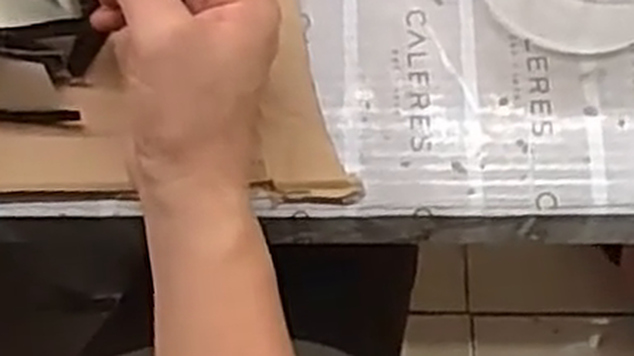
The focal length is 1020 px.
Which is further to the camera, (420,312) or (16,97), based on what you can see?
(420,312)

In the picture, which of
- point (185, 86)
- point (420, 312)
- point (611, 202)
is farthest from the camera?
point (420, 312)

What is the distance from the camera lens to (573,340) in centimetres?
123.6

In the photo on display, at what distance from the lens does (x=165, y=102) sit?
1.234 ft

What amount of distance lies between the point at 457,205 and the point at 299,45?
0.330 ft

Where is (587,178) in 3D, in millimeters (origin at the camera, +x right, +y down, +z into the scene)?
(119, 0, 445)

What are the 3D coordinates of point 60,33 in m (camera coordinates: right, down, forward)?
(-0.113, -0.064, 0.448)

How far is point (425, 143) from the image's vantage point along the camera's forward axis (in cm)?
45.3

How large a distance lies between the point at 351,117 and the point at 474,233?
7.8 centimetres

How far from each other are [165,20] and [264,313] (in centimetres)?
11.6

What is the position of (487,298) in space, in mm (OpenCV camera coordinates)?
(209, 148, 1247)

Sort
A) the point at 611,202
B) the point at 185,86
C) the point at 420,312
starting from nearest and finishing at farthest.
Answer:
1. the point at 185,86
2. the point at 611,202
3. the point at 420,312

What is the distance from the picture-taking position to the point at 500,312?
124.4cm

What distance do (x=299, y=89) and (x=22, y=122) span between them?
12.5cm

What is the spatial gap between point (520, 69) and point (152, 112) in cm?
17.8

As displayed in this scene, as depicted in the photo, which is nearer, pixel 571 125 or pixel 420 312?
pixel 571 125

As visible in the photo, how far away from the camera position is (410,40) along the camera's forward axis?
47.1cm

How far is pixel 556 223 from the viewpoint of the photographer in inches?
18.20

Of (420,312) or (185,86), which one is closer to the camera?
(185,86)

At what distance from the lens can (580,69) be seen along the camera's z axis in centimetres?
46.2

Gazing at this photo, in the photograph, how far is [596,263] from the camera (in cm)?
122.5

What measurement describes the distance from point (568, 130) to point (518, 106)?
0.081ft

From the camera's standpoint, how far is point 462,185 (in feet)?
1.47
